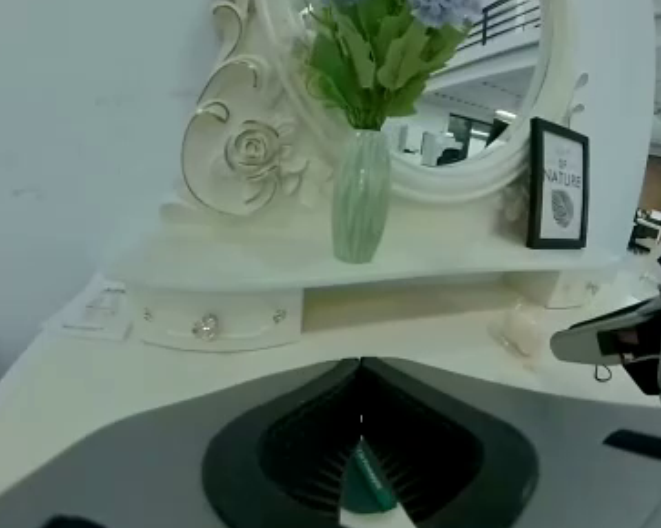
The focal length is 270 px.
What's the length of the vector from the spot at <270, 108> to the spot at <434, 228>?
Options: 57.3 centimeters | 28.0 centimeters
28.0 centimeters
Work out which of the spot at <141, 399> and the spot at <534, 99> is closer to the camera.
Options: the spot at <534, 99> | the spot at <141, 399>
the spot at <141, 399>
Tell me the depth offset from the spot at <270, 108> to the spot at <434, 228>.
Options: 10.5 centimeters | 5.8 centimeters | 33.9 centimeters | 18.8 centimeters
10.5 centimeters
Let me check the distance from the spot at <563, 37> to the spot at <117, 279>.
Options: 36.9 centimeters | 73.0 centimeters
73.0 centimeters
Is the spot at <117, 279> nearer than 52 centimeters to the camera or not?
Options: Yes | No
Yes
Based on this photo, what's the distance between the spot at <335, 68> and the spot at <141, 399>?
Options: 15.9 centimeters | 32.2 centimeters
32.2 centimeters
